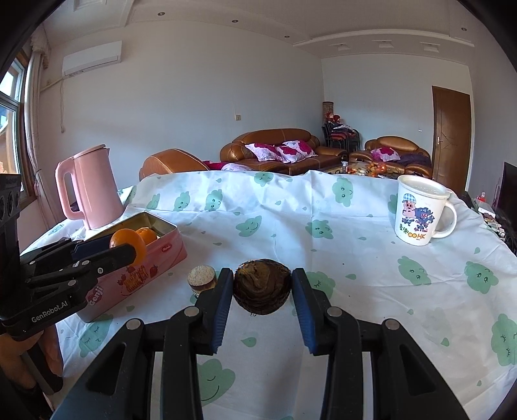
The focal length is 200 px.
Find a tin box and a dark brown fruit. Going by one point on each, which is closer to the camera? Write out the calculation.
Tin box: at (152, 255), depth ~ 23.2 cm
Dark brown fruit: at (260, 286), depth ~ 11.2 cm
Comparison: 11.2 < 23.2
Closer to the camera: dark brown fruit
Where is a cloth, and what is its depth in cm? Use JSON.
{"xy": [322, 246], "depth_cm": 27.8}
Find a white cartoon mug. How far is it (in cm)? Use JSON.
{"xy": [418, 210], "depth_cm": 22.7}
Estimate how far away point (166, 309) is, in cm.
19.0
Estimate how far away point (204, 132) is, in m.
2.484
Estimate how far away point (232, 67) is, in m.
2.360
